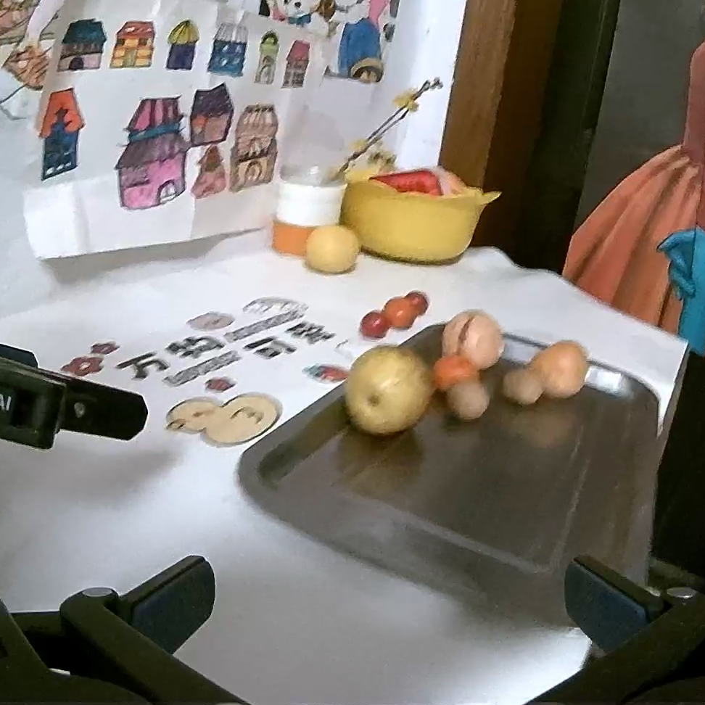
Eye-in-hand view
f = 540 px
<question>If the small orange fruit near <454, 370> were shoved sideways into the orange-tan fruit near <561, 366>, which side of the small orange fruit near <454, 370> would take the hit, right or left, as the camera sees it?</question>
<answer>right</answer>
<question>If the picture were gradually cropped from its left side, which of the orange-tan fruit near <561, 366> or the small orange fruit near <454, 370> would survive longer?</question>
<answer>the orange-tan fruit</answer>
